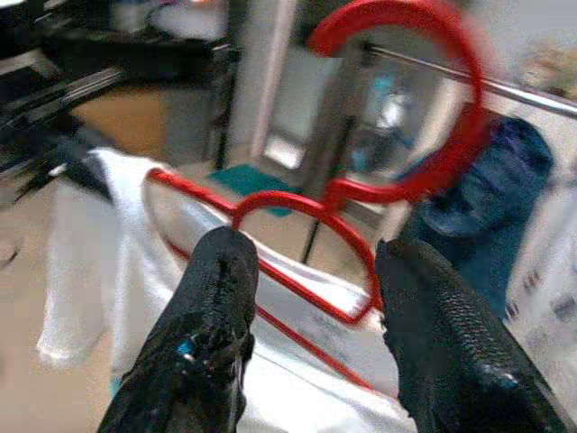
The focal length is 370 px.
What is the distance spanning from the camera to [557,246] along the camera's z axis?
0.700 m

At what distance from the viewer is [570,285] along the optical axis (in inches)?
26.55

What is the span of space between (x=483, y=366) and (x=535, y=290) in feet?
2.710

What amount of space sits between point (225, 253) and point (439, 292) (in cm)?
4.3

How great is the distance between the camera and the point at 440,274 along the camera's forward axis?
0.237 ft

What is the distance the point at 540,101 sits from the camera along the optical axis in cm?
65.0

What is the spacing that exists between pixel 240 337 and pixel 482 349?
0.130ft

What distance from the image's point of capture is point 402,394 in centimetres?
8.0

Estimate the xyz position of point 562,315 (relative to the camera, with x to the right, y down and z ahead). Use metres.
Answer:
(0.515, 0.194, 0.678)

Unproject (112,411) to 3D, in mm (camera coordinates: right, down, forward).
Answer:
(-27, 31, 56)

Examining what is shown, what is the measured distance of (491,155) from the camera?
728 millimetres

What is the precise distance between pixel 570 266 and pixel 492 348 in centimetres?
80.5

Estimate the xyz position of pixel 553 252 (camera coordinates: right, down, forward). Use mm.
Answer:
(518, 79, 704)

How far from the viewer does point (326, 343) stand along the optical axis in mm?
224

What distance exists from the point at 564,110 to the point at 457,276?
74.7 cm

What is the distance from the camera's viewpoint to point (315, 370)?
228 millimetres

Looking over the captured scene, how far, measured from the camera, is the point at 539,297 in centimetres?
71.7

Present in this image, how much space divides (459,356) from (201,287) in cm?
4.5
